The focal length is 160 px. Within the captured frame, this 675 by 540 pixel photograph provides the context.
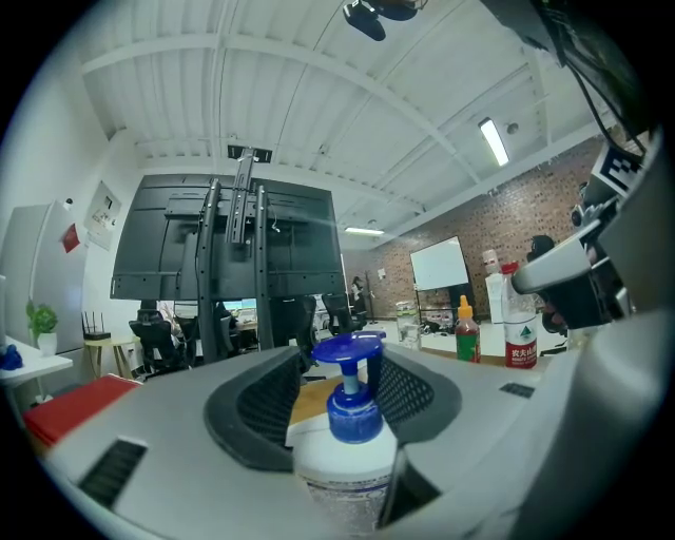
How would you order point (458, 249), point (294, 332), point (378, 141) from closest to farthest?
point (294, 332), point (378, 141), point (458, 249)

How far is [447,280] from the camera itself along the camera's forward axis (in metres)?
3.268

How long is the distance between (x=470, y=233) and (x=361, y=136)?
3403 mm

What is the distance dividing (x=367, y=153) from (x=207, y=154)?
2639 millimetres

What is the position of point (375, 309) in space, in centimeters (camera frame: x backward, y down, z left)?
(-613.1, 169.2, -152.1)

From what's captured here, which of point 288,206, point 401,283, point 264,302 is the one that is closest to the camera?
point 264,302

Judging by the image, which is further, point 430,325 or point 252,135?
point 430,325

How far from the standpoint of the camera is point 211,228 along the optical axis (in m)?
0.595

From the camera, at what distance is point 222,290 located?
0.656 meters

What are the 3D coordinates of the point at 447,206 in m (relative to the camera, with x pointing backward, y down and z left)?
(-3.796, -1.716, -3.082)

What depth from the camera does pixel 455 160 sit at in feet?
8.266

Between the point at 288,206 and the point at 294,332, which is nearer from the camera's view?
the point at 288,206

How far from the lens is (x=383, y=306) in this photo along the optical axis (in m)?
5.811

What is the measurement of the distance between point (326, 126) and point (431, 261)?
3.631 meters

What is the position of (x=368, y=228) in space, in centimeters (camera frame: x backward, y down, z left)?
(-495.8, -124.6, -98.4)

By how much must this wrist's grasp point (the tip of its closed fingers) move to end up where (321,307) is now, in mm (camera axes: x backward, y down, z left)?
(-3533, 890, 398)

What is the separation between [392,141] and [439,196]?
2.601 meters

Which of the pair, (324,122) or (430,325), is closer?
(324,122)

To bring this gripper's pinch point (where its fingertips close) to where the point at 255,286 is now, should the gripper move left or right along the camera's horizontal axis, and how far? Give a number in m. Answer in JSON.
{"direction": "left", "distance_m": 0.359}

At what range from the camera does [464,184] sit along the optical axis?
3238mm

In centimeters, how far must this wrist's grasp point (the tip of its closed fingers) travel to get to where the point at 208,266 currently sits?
71.0

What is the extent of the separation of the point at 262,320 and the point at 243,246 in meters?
0.390

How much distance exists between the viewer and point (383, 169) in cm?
286.8

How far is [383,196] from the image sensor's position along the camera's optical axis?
3.575 meters

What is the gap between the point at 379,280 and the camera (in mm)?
6093

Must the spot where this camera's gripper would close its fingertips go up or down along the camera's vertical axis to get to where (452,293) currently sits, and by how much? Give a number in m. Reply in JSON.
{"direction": "down", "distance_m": 0.577}

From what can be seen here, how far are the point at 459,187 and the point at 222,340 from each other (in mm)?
5815
